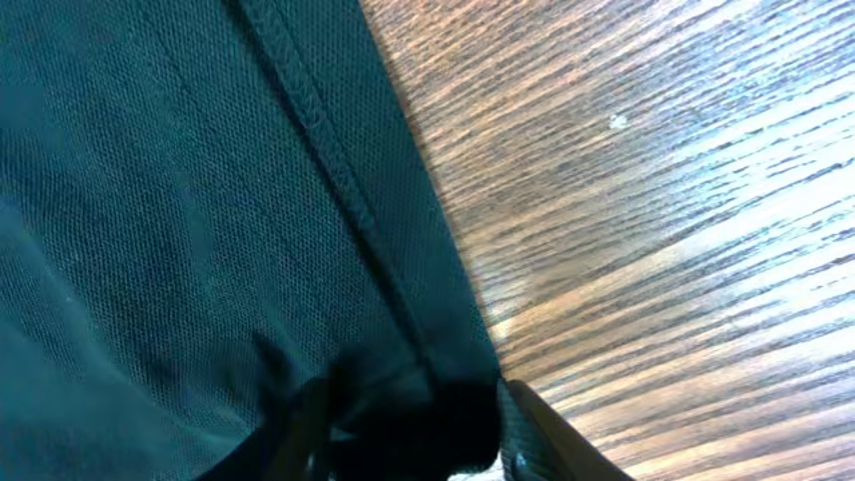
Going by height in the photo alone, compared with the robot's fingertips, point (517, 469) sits lower.
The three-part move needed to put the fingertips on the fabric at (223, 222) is 1.6in left, 1.5in up and 0.4in forward.
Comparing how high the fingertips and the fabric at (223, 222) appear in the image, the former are lower.
